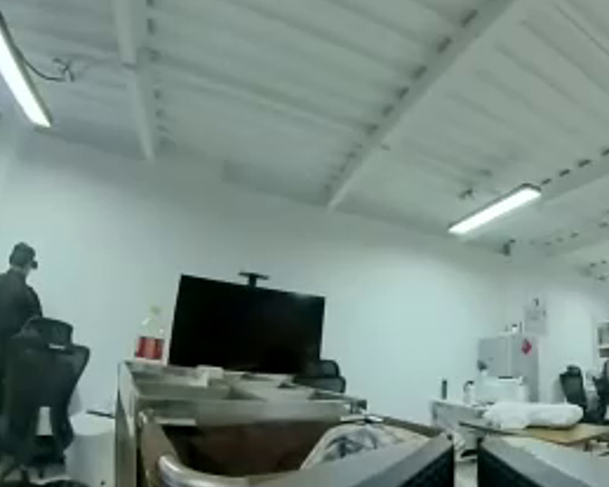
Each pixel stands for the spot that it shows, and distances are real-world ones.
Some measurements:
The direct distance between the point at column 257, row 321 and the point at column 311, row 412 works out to 2.56 meters.
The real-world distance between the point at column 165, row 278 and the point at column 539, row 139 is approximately 3.44 meters.
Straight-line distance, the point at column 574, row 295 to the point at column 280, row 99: 4.43 meters.
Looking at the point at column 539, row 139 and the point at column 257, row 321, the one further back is the point at column 257, row 321.
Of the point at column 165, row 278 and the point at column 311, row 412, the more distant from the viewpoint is the point at column 165, row 278.
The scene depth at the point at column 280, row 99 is 2.76 meters.
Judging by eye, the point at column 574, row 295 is 3.89 meters from the camera.
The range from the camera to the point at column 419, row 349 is 3.70 meters.
